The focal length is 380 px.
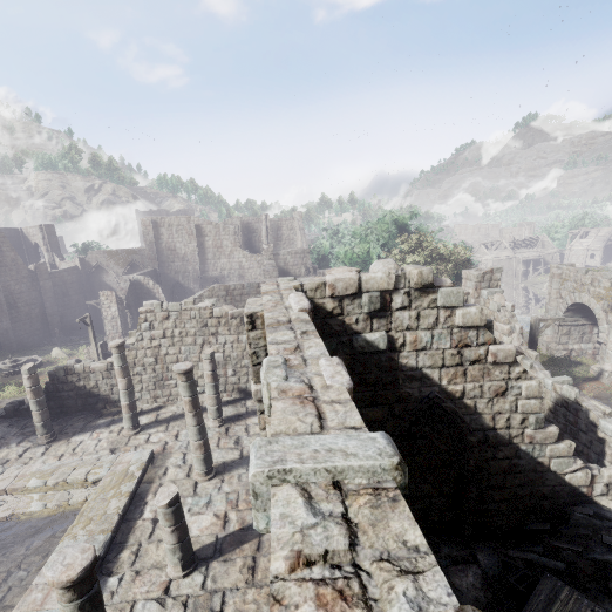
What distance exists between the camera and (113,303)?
3243cm

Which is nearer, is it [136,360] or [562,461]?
[562,461]

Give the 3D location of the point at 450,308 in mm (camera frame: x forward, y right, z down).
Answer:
(7749, 2965, 82)

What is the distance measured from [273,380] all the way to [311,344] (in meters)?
1.07

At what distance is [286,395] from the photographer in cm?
284

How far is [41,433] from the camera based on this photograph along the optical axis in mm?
14681

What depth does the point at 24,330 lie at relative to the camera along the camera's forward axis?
39388 millimetres

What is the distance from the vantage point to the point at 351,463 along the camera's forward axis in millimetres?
1829

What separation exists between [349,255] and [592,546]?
3274cm

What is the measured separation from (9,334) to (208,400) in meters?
34.6

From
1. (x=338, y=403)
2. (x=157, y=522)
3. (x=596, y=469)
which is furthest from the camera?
(x=157, y=522)

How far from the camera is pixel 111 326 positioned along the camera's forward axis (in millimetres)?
32807

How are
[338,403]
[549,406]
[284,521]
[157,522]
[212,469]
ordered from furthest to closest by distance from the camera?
[549,406] > [212,469] > [157,522] > [338,403] > [284,521]

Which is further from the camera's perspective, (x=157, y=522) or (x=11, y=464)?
(x=11, y=464)

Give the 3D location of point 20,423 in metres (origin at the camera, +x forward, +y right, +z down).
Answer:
(16.67, -13.07, 5.41)

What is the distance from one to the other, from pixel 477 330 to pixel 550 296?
22695 mm

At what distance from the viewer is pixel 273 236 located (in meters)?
57.4

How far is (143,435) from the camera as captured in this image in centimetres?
1501

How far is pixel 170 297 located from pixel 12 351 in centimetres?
1732

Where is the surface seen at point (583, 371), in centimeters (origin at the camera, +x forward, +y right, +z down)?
(2275, 1684, 401)

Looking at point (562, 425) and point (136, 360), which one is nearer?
point (562, 425)

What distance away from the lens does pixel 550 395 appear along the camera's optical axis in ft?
43.6

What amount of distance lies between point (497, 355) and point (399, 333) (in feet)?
7.39
